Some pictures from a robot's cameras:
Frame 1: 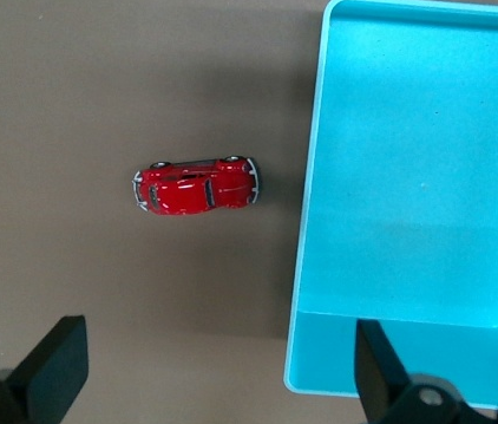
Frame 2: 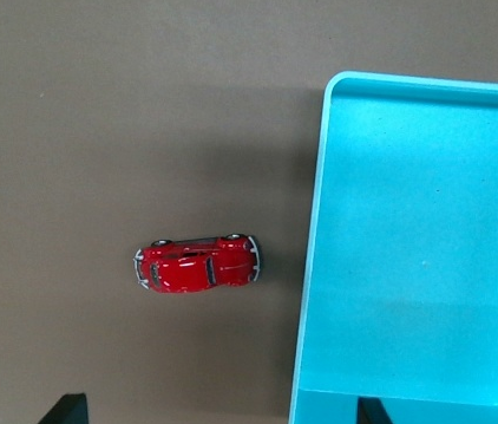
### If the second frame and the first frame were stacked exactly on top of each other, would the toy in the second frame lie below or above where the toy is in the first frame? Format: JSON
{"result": "below"}

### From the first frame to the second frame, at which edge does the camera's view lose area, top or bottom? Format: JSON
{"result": "bottom"}

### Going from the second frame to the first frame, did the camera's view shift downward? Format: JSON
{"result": "yes"}

